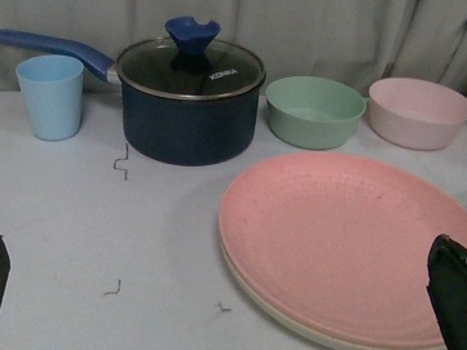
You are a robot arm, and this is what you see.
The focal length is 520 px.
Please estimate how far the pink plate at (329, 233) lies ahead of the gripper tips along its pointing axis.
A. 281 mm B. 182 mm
A. 281 mm
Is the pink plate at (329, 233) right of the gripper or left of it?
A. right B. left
A. right
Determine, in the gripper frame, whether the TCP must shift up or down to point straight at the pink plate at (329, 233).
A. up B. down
B. down
